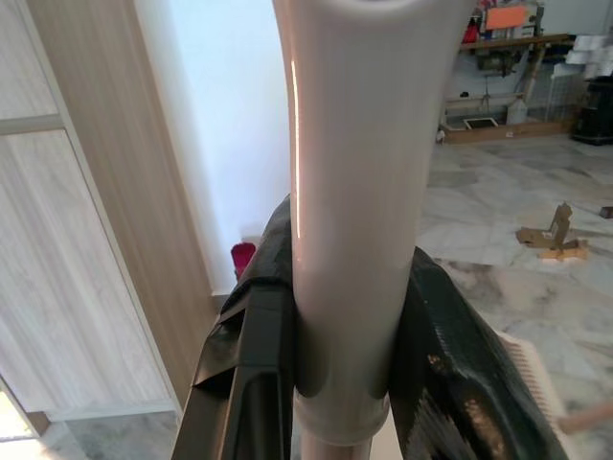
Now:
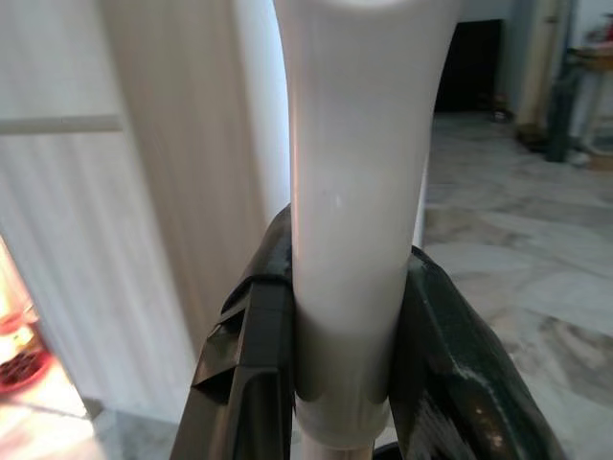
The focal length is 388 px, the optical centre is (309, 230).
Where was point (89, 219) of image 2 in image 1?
[29, 220]
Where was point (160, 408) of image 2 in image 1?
[119, 399]
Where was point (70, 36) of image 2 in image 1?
[0, 43]
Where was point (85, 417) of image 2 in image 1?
[32, 435]
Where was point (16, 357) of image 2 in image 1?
out of view
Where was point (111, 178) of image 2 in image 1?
[53, 175]
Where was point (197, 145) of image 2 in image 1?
[124, 142]
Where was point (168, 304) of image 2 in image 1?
[121, 289]
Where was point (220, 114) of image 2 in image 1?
[138, 113]
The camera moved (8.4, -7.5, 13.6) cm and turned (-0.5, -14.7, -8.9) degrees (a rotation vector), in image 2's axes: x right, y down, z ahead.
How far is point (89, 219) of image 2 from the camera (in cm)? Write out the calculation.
Same point in image 1: (29, 220)
Lens distortion: small
With the camera's turn undone = (29, 220) rotated by (0.5, 14.7, 8.9) degrees = (163, 188)
Disparity in x = 163 − 89 = 74 px
Pixels from centre = 163 − 309 = -146 px
Depth = (focal length × move right − pixels from centre × move ahead) / disparity = (388 × 8.4 − (-146) × 13.6) / 74 = (3259.2 − (-1985.6)) / 74 = 5244.8 / 74 = 70.9 cm
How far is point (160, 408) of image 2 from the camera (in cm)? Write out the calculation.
Same point in image 1: (119, 399)
Lens distortion: small
With the camera's turn undone = (119, 399) rotated by (0.5, 14.7, 8.9) degrees = (210, 359)
Disparity in x = 210 − 160 = 50 px
Pixels from centre = 210 − 309 = -99 px
Depth = (focal length × move right − pixels from centre × move ahead) / disparity = (388 × 8.4 − (-99) × 13.6) / 50 = (3259.2 − (-1346.4)) / 50 = 4605.6 / 50 = 92.1 cm
